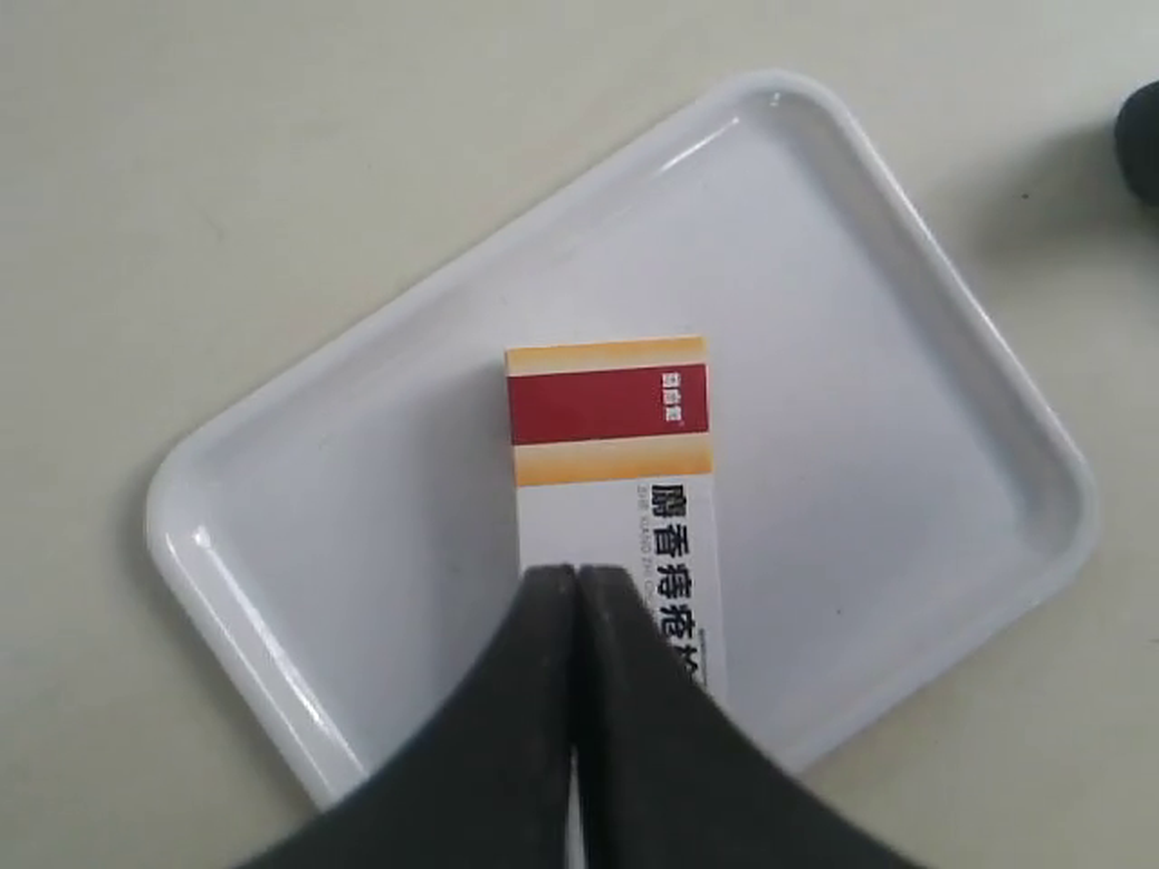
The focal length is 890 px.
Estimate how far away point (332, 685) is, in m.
0.285
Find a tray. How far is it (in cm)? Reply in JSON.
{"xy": [908, 496], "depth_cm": 29.4}
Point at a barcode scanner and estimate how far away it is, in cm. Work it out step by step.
Pixel: (1136, 127)
Edges: (1136, 91), (1136, 196)
Size in pixels = 196 − 91 = 105 px
Real size ≈ 3.5 cm
Distance from the camera = focal length × real size / size in pixels = 890 × 3.5 / 105 = 29.7 cm
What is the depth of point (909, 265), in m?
0.295
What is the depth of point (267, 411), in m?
0.282
